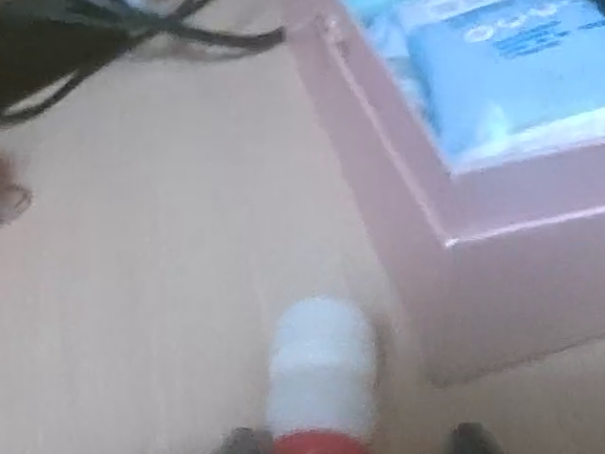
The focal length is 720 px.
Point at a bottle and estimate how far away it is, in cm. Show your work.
Position in the image: (320, 413)
Opposite edges: (269, 396), (375, 398)
Apparent size = sqrt((375 - 269)^2 + (398 - 396)^2) = 106 px
Actual size ≈ 2.4 cm
Distance = focal length * actual size / apparent size = 720 * 2.4 / 106 = 16.3 cm
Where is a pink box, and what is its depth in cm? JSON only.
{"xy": [528, 257], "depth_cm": 15.1}
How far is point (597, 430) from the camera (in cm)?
16.4
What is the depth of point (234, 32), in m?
0.31
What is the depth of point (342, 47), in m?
0.20
